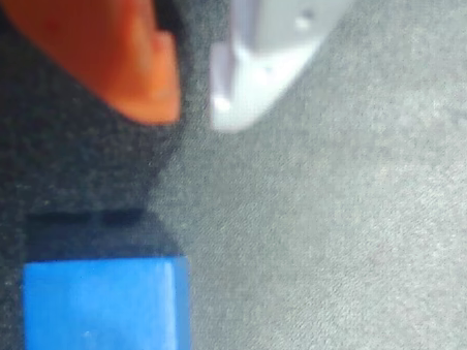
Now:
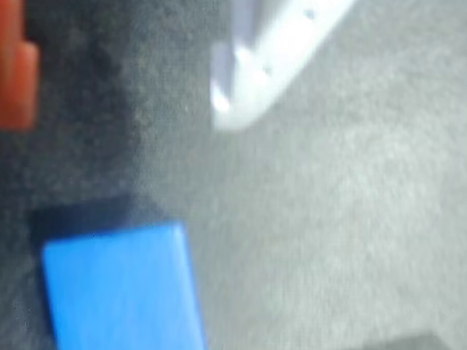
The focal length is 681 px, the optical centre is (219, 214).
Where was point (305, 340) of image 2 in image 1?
out of view
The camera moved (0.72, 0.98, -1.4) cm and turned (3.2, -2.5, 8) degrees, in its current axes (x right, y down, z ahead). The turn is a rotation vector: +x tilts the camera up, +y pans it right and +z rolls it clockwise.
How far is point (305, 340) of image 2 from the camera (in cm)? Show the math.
In image 1: out of view, so can't triangulate
Depth by eye ≈ 12.2 cm
